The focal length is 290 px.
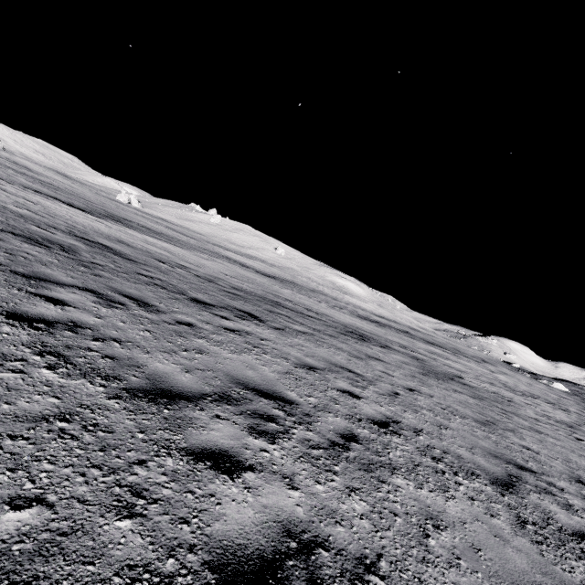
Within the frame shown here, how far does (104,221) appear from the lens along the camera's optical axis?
21125 mm

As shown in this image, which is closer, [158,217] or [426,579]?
[426,579]

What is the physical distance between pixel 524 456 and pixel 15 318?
10.5 m

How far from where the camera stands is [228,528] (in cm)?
218

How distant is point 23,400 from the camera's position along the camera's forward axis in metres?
2.54

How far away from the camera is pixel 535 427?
1138 centimetres

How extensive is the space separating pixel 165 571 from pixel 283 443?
196 centimetres

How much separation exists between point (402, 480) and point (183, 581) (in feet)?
10.2

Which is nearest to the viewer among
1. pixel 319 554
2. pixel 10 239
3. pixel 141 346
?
pixel 319 554

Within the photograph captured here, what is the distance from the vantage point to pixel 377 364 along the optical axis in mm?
10867

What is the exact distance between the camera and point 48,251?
7680 mm

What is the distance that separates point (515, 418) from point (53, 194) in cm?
3631

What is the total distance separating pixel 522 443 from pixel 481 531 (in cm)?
656

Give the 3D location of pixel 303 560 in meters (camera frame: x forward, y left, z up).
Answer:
(2.18, -0.08, -2.00)

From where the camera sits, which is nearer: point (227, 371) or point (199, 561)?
point (199, 561)

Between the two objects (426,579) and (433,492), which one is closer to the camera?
(426,579)

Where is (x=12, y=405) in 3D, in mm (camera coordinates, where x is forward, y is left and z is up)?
(2449, 2346, -945)

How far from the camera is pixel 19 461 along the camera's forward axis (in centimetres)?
202

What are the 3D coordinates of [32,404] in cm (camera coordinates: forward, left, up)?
(255, 226, -97)

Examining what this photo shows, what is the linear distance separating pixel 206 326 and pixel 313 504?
4.84 meters

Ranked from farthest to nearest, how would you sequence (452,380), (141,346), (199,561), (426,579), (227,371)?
(452,380)
(227,371)
(141,346)
(426,579)
(199,561)

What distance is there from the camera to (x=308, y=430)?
416cm

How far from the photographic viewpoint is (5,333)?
340cm
